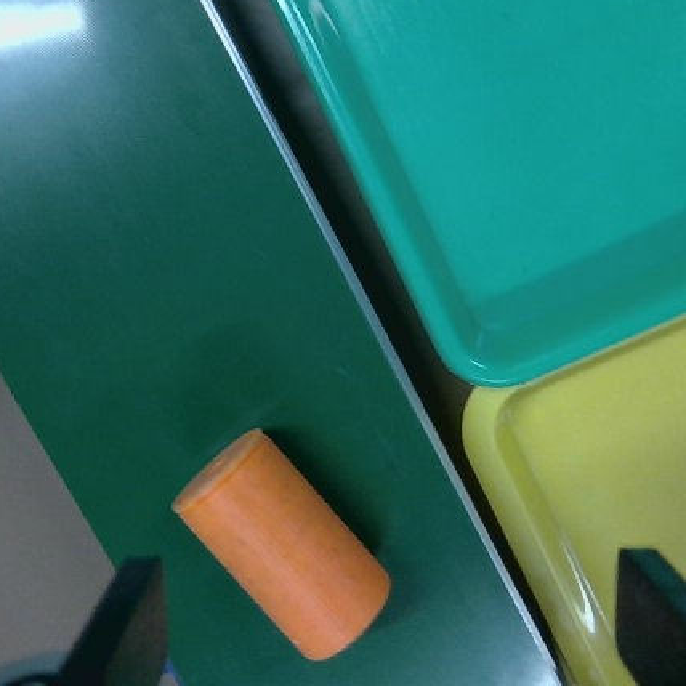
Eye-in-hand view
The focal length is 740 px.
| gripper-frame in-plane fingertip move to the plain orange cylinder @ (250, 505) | left 1.7 inches and down 1.1 inches |
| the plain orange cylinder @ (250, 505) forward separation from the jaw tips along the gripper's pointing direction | 4.5 inches |
